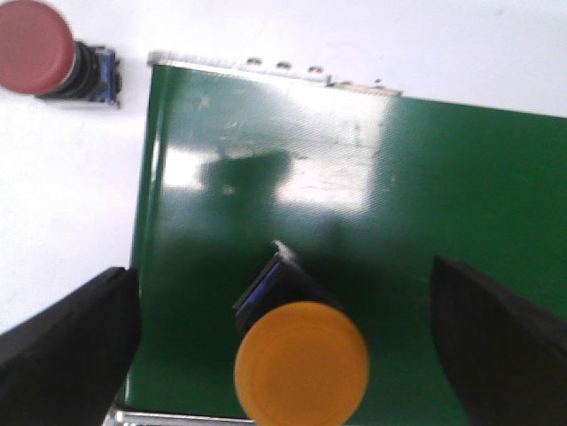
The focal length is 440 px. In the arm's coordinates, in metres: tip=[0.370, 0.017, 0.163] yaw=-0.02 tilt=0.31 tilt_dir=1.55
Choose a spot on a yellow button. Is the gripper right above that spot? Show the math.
Yellow button: at (302, 358)
Going straight down, the gripper lands at: (282, 319)
Offset right in the picture: about 0.005 m
Offset up in the picture: about -0.009 m
Picture right, in the arm's axes = (cos(yaw), sin(yaw)) = (cos(-0.02), sin(-0.02)) = (1.000, -0.020)
Picture up, in the arm's axes = (-sin(yaw), cos(yaw)) = (0.020, 1.000)
Move = offset right * picture right + offset up * picture up = 0.005 * (1.000, -0.020) + (-0.009) * (0.020, 1.000) = (0.005, -0.009) m
Target = tip + move = (0.370, 0.017) + (0.005, -0.009) = (0.375, 0.008) m
Length of the move = sqrt(0.005^2 + (-0.009)^2) = 0.010 m
Lined up (within 0.02 m)? 0.010 < 0.02, so yes
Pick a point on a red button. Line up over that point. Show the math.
Red button: at (36, 39)
Going straight down, the gripper lands at: (282, 319)
Offset right in the picture: about -0.102 m
Offset up in the picture: about 0.089 m
Picture right, in the arm's axes = (cos(yaw), sin(yaw)) = (cos(-0.02), sin(-0.02)) = (1.000, -0.020)
Picture up, in the arm's axes = (-sin(yaw), cos(yaw)) = (0.020, 1.000)
Move = offset right * picture right + offset up * picture up = -0.102 * (1.000, -0.020) + 0.089 * (0.020, 1.000) = (-0.100, 0.091) m
Target = tip + move = (0.370, 0.017) + (-0.100, 0.091) = (0.270, 0.108) m
Length of the move = sqrt((-0.100)^2 + 0.091^2) = 0.135 m
Lined up before moving (within 0.02 m)? 0.135 >= 0.02, so no
